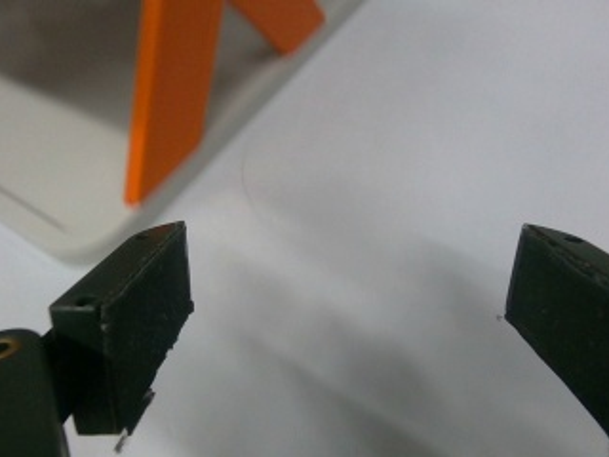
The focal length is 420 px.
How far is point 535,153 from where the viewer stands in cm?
17.9

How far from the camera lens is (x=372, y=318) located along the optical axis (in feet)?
0.471

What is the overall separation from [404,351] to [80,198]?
0.139 m

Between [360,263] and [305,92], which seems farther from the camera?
[305,92]

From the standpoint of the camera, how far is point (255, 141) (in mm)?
194

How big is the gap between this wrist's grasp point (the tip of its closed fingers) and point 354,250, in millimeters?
47

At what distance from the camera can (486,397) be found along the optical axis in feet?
0.416

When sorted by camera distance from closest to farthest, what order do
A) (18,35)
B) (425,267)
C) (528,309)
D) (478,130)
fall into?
(528,309), (425,267), (478,130), (18,35)

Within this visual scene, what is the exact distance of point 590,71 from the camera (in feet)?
0.676

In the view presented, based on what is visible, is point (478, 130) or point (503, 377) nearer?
point (503, 377)

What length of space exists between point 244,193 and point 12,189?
0.098 metres

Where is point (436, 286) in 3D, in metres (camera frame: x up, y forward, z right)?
(-0.021, 0.148, 0.048)

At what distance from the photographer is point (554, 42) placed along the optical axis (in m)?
0.220

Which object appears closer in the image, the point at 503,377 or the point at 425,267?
the point at 503,377

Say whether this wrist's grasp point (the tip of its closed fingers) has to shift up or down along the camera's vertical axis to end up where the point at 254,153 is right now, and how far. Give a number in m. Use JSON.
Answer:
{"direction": "up", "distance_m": 0.041}

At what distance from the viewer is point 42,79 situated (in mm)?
218

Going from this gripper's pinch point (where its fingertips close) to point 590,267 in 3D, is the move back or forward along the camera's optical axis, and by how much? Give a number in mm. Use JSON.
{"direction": "back", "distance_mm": 38}

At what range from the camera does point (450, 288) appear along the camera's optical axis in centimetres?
14.8

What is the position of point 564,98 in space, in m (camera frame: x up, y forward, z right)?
(0.063, 0.197, 0.125)

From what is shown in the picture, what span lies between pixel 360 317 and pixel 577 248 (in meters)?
0.077

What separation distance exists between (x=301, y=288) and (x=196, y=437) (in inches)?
2.30

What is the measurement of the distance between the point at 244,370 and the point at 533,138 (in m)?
0.158

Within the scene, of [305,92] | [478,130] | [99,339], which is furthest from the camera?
[305,92]

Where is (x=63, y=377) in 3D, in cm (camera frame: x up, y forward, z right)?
(-2.4, 6.7, -3.9)

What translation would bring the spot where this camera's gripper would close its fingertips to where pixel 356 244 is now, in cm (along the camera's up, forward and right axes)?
(0.0, 4.8, 1.1)

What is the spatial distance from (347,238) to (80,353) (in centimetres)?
11.0

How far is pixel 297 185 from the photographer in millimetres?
178
